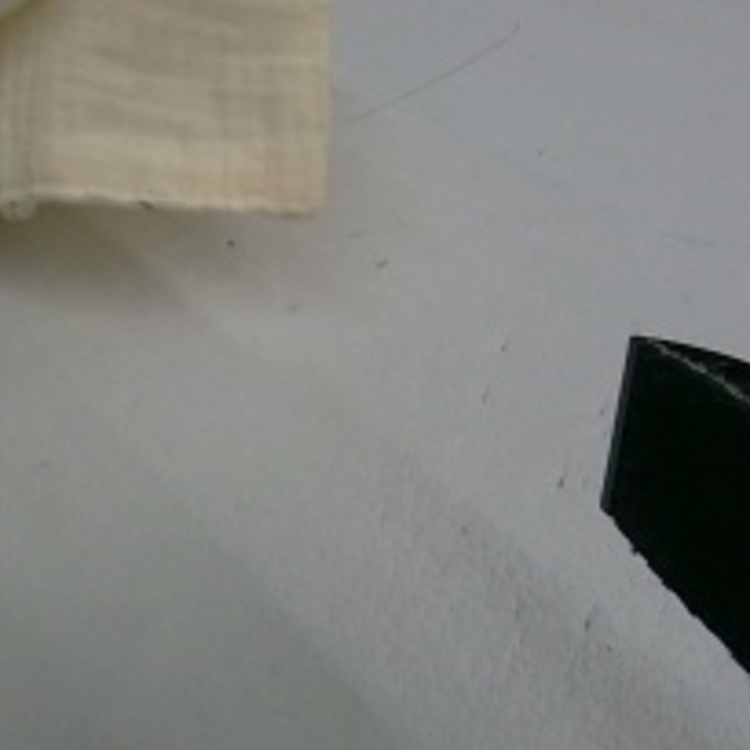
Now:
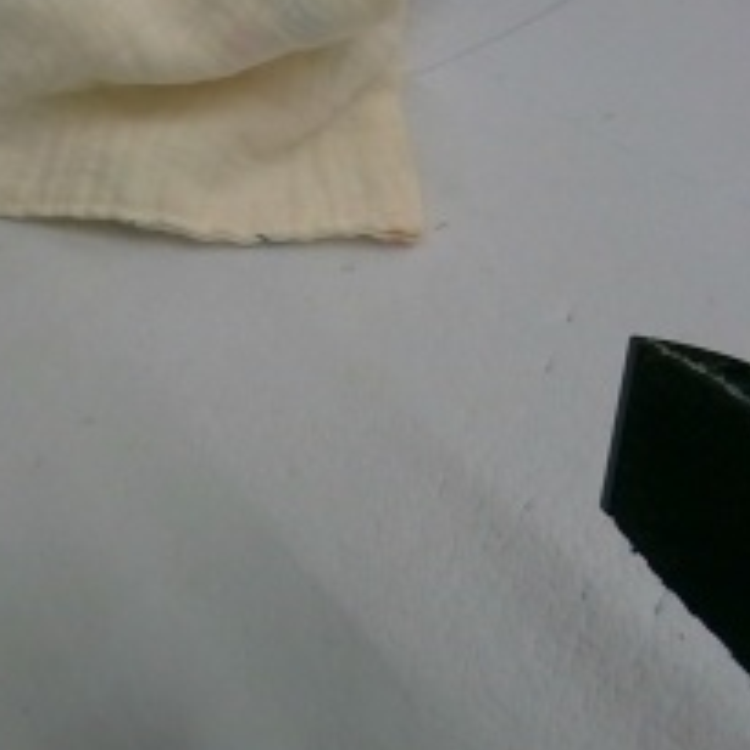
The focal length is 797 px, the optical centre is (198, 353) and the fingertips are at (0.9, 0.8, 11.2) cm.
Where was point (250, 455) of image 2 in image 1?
[199, 491]
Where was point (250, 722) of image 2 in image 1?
[212, 743]
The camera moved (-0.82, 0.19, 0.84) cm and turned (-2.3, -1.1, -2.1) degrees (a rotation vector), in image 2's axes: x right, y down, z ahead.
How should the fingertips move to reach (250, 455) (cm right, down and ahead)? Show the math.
Match in image 1: (199, 491)
Lens distortion: small
Corrected for the turn = (199, 491) rotated by (2.3, 1.1, 2.1) degrees = (210, 459)
Parallax in x = 210 - 250 = -40 px
Pixels from centre = 210 - 198 = 12 px
Depth = (focal length * move right - pixels from centre * move ahead) / parallax = (797 * (-0.82) - 12 * 0.84) / (-40) = (-653.54 - 10.08) / (-40) = -663.62 / (-40) = 16.6 cm
Right of the camera = (x - centre x) * depth / focal length = (250 - 198) * 16.6 / 797 = 1.1 cm
Down from the camera = (y - centre y) * depth / focal length = (455 - 353) * 16.6 / 797 = 2.1 cm
Offset = (right, down, depth) - fingertips = (1.1, 2.1, 16.6) - (0.9, 0.8, 11.2) = (0.2, 1.3, 5.4) cm
Would closing now pinch that exact spot? no
